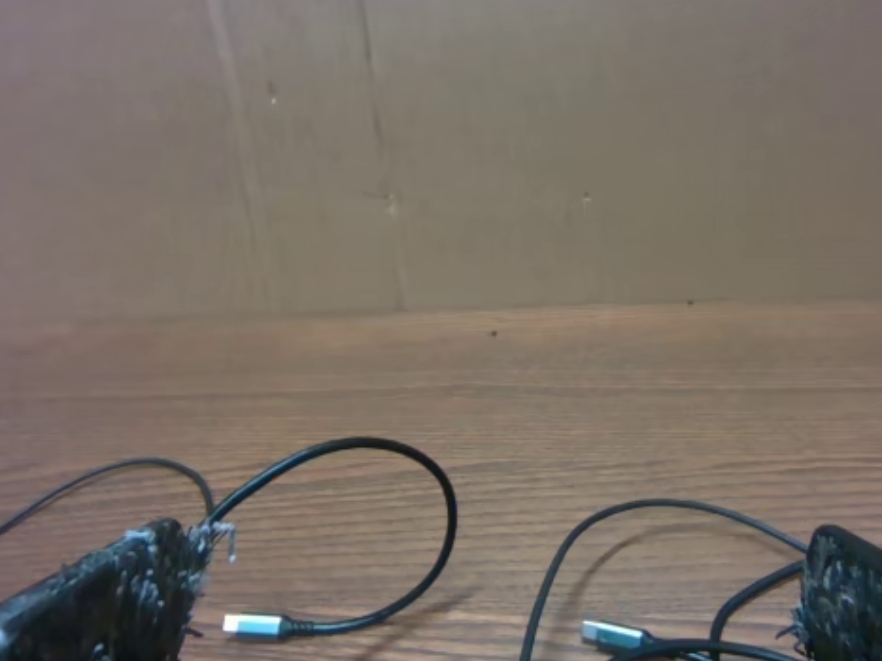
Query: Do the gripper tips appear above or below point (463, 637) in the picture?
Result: above
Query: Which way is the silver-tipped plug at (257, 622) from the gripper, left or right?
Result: left
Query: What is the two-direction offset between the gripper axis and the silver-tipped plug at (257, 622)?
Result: left: 12.3 cm, then down: 18.3 cm
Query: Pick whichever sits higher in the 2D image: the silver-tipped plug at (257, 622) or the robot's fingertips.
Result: the robot's fingertips
